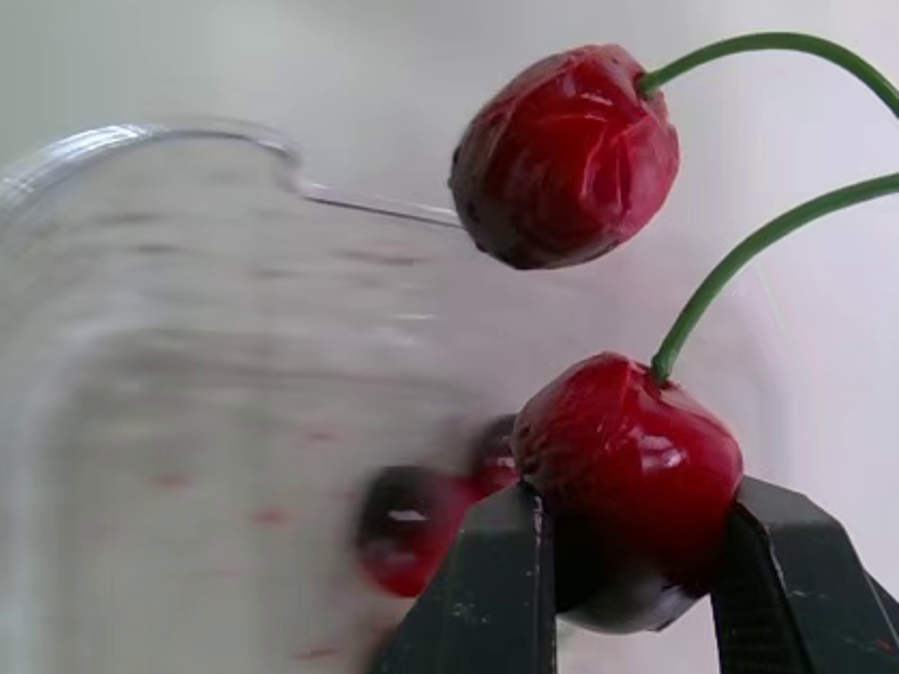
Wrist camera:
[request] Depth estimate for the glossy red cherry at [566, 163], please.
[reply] 0.094 meters
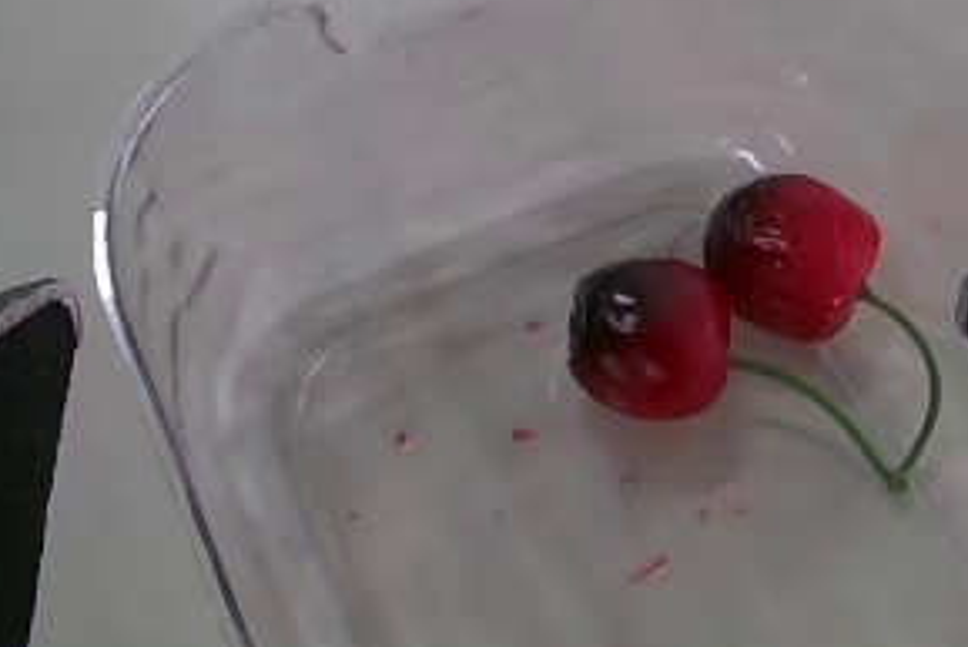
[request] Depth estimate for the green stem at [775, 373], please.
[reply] 0.251 meters
